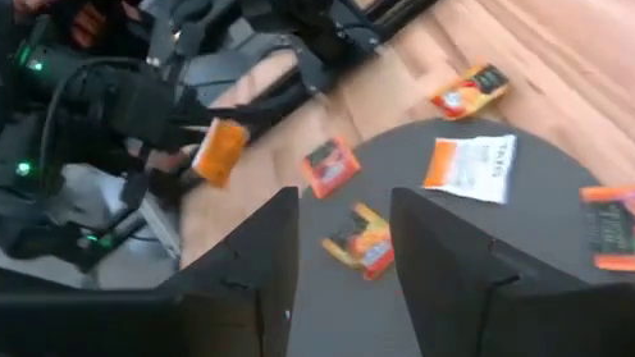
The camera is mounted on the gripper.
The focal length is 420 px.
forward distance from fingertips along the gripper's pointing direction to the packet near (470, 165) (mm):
266
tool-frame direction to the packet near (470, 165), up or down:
down
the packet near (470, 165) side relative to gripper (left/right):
right
